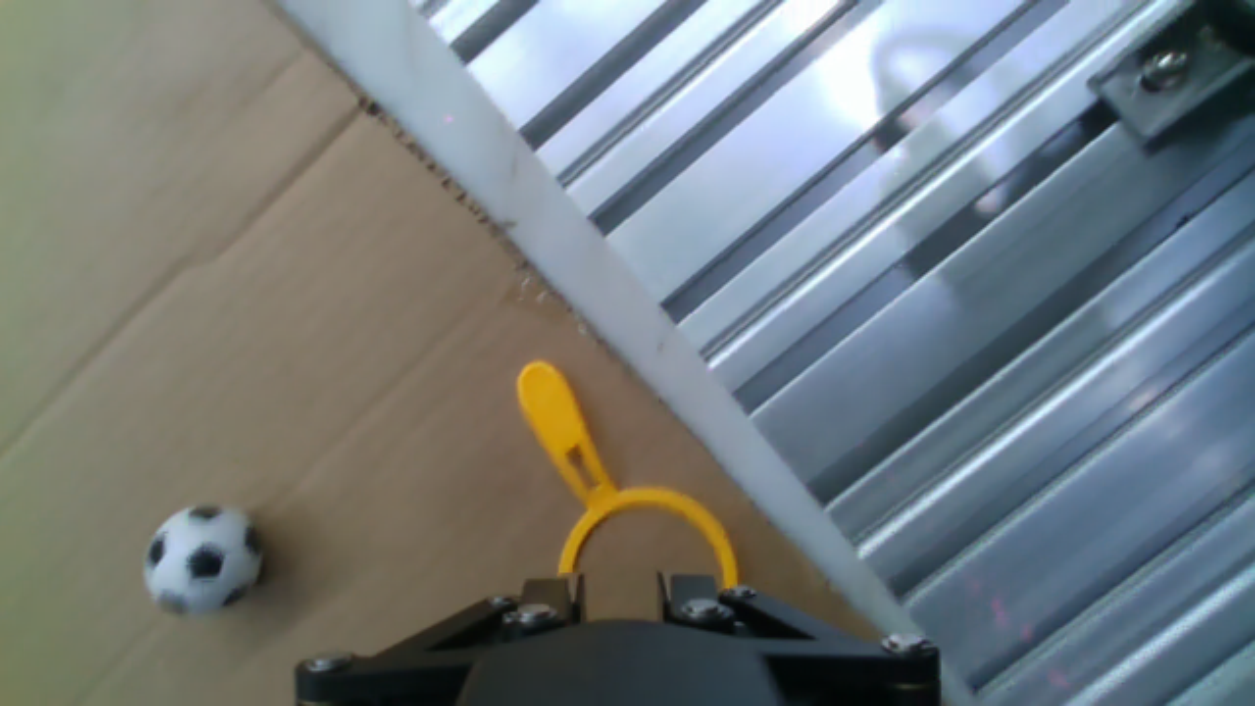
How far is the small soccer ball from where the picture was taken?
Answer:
Approximately 28.2 cm.
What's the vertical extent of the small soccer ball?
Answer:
I'd say 3.5 cm.
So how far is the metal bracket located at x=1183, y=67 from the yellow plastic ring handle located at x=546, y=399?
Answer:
22.8 cm
